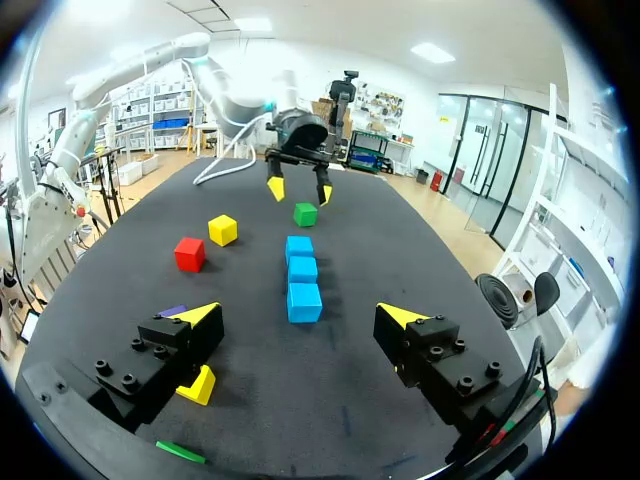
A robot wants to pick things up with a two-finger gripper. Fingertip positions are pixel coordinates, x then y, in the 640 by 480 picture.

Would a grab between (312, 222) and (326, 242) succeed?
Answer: No

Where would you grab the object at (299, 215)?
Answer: [[290, 219], [317, 217]]

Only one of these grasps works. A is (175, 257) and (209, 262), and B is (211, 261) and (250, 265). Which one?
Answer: A

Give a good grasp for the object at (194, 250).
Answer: [[163, 269], [220, 251]]

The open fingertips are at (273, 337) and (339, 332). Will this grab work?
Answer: No

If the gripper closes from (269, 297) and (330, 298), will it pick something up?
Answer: Yes

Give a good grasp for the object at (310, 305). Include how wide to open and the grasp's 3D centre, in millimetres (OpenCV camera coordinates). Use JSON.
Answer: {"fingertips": [[277, 307], [325, 307]], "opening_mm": 51, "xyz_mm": [-4, 79, 212]}

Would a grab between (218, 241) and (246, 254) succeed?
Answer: No

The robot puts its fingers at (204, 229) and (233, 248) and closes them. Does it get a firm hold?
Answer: Yes

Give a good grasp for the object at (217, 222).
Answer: [[199, 244], [244, 226]]

